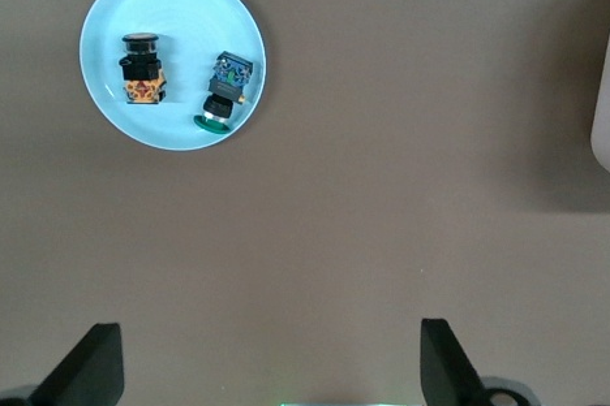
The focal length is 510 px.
The straight-line distance between the gripper tips and the plate seen at (200,20) is 39.8 cm.
